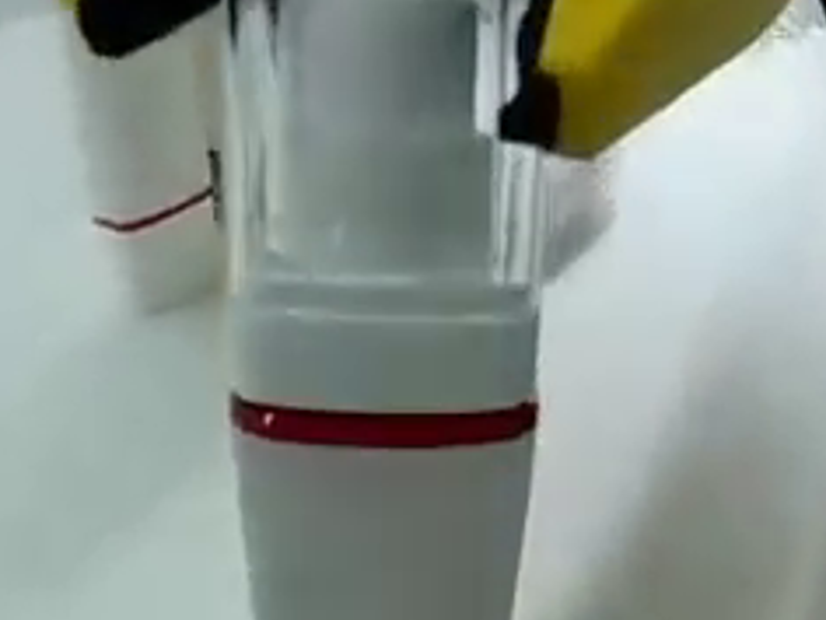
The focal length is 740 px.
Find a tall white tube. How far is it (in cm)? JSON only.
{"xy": [383, 208], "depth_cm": 6.1}
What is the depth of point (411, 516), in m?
0.070
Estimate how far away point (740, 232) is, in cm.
30.2
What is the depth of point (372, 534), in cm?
7.1
